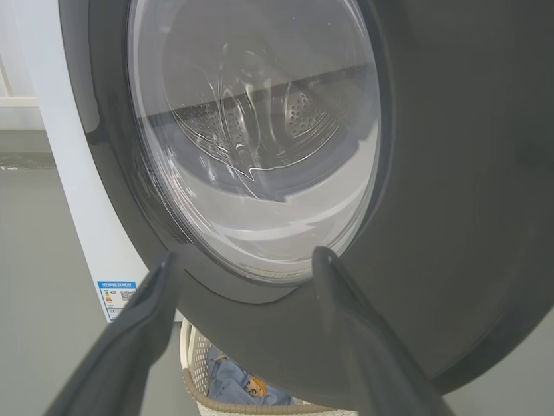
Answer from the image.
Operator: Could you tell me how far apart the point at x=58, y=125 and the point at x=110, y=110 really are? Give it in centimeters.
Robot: 10.3 centimeters
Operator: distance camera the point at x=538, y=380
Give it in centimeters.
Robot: 60.4 centimeters
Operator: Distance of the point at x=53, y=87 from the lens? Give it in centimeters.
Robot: 38.7 centimeters
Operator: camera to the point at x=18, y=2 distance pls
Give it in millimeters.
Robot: 318 millimeters
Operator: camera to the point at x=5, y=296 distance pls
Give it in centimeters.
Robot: 66.7 centimeters
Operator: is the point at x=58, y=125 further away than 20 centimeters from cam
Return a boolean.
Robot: true
